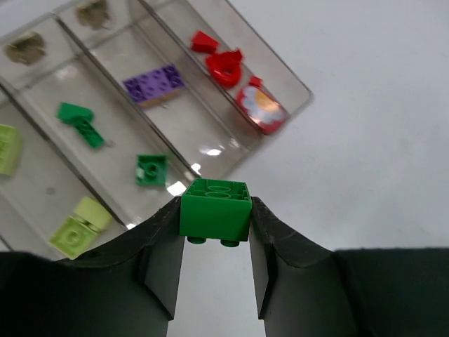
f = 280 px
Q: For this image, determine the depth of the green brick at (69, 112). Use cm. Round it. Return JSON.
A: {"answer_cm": 29}
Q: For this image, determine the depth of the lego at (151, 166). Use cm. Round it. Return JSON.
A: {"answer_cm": 29}
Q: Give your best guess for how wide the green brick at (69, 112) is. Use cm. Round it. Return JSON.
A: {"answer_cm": 2}
